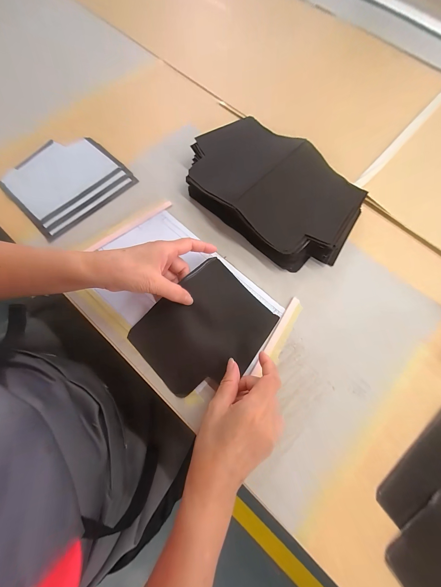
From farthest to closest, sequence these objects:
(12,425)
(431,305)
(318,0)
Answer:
(318,0), (431,305), (12,425)

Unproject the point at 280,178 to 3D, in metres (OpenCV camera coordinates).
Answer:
(0.088, -0.169, 0.344)

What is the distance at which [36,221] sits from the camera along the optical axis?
0.368 m

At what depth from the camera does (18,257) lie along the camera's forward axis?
0.253 metres

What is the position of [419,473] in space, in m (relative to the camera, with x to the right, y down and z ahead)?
(0.237, 0.216, 0.280)

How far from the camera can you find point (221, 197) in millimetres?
354

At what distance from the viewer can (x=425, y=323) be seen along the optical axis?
34.3 centimetres

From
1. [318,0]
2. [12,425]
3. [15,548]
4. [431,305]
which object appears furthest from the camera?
[318,0]

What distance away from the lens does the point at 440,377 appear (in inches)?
12.56

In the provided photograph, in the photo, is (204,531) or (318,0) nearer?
(204,531)

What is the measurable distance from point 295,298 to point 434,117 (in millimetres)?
487

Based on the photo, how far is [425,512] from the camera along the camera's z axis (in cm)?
26.7

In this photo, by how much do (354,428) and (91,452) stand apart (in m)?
0.336

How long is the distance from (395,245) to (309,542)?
16.21 inches

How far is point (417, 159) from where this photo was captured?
1.446 ft

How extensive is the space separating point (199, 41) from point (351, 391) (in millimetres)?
1369

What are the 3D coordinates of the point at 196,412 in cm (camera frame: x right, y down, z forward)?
(-3.1, 15.2, 29.8)

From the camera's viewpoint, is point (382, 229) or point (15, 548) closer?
point (15, 548)

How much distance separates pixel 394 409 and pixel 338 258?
0.719ft

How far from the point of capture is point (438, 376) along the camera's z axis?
320mm

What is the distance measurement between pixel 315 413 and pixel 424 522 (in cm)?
15.5

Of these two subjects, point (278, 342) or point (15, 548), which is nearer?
point (15, 548)

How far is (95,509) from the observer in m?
0.278
